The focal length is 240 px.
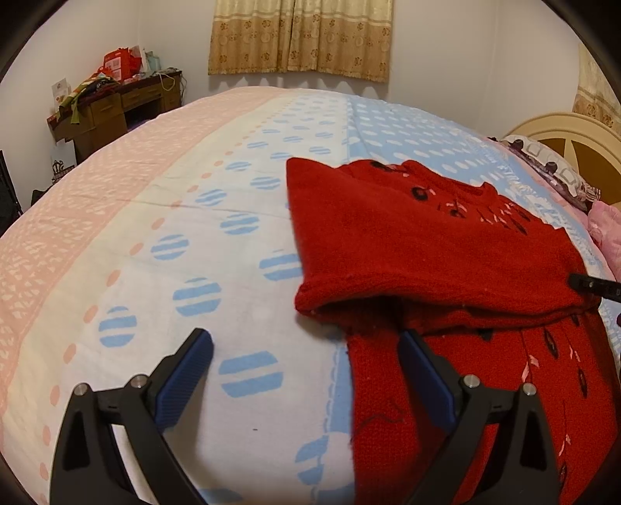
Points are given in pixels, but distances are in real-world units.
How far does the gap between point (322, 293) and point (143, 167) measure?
29.3 cm

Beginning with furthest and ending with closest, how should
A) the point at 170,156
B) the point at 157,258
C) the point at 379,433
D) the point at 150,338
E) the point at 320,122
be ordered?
the point at 320,122
the point at 170,156
the point at 157,258
the point at 150,338
the point at 379,433

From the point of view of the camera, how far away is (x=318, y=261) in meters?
0.130

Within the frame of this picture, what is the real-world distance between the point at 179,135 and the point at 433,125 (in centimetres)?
73.2

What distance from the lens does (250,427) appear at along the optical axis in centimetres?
8.2

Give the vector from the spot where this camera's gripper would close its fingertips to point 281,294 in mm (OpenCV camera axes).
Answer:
(-13, -17, 3)

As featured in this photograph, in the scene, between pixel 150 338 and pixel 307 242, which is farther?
pixel 307 242

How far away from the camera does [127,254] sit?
5.62 inches

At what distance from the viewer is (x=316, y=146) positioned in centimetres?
30.0

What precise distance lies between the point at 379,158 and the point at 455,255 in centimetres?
20.8

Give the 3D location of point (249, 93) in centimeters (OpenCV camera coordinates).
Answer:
(-20.9, -65.3, 72.3)

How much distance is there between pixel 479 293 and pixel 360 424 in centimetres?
9.7

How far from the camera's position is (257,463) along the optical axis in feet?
0.233

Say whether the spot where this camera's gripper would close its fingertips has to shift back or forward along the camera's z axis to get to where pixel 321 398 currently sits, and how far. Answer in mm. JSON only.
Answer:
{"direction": "back", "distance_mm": 36}

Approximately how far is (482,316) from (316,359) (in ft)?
0.337

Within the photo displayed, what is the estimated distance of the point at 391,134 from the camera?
1.311 feet

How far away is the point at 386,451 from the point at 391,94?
209.7 centimetres

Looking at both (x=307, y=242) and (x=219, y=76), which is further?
(x=219, y=76)

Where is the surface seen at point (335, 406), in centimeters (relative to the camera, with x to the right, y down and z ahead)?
(1.4, 6.5, 9.2)

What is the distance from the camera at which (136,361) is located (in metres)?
0.093

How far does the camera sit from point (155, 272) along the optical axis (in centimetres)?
13.4

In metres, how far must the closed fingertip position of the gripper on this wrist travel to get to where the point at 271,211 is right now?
0.099

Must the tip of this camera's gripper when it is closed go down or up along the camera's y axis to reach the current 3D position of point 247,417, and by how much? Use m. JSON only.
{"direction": "down", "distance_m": 0.033}

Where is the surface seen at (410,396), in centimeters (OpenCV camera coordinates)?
(5.0, 6.2, 9.0)

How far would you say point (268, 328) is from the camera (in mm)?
118

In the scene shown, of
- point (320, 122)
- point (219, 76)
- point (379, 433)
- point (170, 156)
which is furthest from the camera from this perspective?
point (219, 76)

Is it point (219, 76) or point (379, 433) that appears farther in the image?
point (219, 76)
